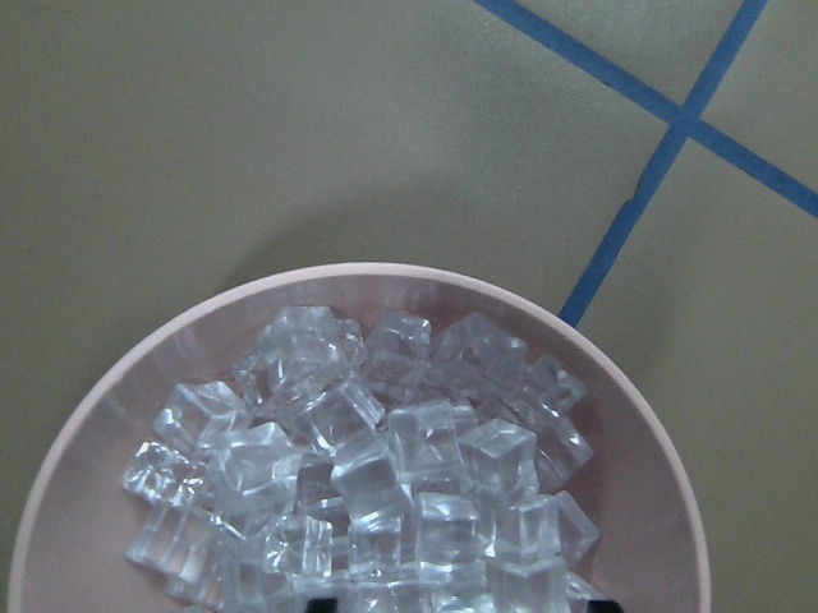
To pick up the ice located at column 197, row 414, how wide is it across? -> 2.7 centimetres.
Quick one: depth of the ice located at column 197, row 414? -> 19.8 centimetres.
